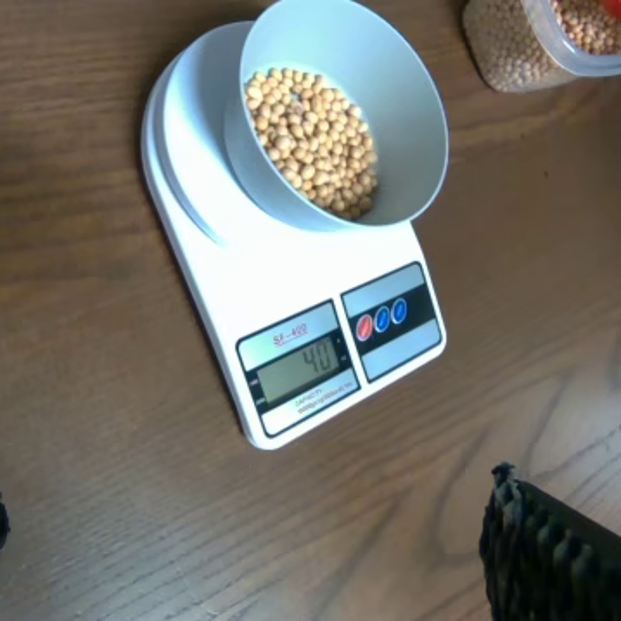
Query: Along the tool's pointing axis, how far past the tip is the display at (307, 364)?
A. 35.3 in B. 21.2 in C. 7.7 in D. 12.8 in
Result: C
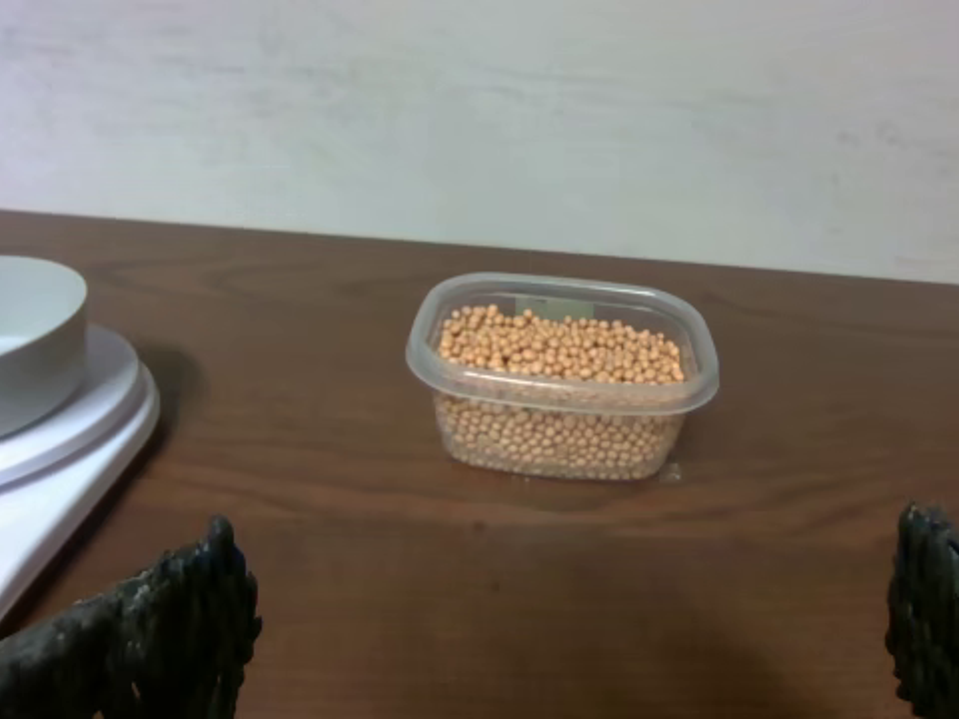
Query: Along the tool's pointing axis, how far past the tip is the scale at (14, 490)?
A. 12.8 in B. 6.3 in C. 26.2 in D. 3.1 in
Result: B
